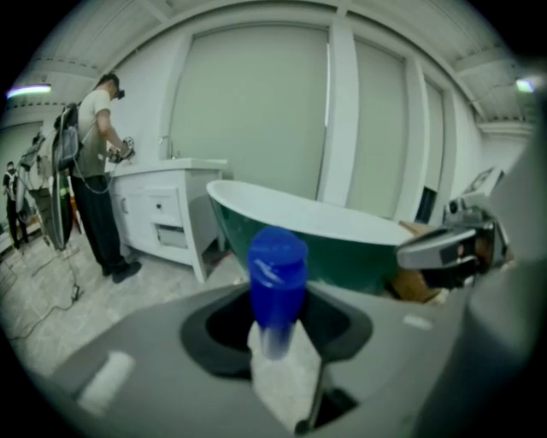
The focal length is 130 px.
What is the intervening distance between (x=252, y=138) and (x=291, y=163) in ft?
1.36

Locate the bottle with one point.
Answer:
[276,281]

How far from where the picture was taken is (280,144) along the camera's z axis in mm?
1023

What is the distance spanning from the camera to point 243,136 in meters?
1.00

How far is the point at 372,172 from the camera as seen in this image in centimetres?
105.9

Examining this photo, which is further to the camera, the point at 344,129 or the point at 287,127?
the point at 287,127

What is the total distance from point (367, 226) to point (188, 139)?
5.843 feet

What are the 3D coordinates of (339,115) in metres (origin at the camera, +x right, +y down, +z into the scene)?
(0.503, -0.801, 0.767)

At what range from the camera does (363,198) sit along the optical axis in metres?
1.16

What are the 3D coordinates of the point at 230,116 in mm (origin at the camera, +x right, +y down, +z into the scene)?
(-390, -915, 939)

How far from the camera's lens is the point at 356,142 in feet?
3.19

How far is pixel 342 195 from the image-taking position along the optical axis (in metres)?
0.98

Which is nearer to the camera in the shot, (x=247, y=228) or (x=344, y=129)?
(x=247, y=228)

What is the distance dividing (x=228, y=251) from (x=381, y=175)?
171.7 centimetres

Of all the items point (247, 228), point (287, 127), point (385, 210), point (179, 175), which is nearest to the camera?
point (247, 228)

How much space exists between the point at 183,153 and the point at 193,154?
12.8cm

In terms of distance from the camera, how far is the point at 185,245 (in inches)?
28.25

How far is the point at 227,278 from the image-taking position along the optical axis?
86.4 cm
